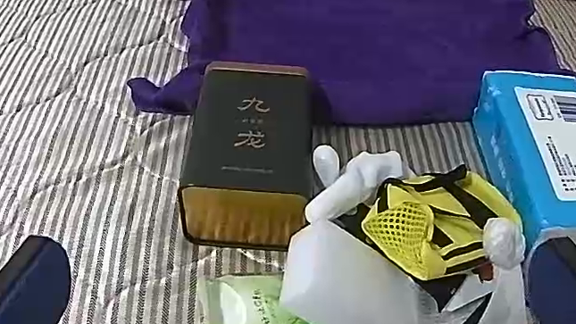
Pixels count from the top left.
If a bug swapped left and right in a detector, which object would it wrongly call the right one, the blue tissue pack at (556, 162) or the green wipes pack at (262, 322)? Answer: the green wipes pack
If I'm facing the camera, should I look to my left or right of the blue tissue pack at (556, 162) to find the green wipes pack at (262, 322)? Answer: right
